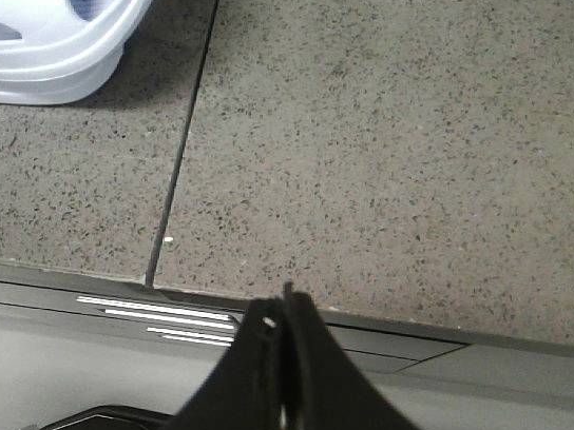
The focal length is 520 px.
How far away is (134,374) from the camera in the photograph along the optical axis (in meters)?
1.03

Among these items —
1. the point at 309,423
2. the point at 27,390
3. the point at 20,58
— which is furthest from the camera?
the point at 27,390

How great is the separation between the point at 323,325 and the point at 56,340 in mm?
1092

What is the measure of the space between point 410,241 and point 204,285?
4.35 inches

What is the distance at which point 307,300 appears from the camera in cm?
11.2

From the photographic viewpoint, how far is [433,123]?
29.8cm

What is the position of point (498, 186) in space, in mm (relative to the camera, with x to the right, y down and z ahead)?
(113, -16, 284)

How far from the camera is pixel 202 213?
285mm

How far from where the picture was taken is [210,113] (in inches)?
12.05

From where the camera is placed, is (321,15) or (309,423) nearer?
(309,423)

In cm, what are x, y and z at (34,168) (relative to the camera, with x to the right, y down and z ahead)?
(-14.7, -2.7, 29.8)

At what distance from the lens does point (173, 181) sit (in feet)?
0.96

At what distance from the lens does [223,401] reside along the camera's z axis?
7.5 centimetres

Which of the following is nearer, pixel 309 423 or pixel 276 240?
pixel 309 423

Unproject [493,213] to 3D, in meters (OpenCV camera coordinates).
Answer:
(0.108, -0.001, 0.279)

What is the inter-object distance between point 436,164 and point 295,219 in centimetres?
8.4

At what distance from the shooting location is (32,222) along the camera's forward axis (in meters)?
0.29

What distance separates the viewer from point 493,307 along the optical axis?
0.26 metres

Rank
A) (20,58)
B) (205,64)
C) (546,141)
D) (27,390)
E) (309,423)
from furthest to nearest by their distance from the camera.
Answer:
(27,390)
(205,64)
(546,141)
(20,58)
(309,423)

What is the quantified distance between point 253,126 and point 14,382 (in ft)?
3.21

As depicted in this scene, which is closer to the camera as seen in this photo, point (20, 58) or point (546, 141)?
point (20, 58)

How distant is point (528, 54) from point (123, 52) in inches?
9.68

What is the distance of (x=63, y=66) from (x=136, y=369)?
2.901ft
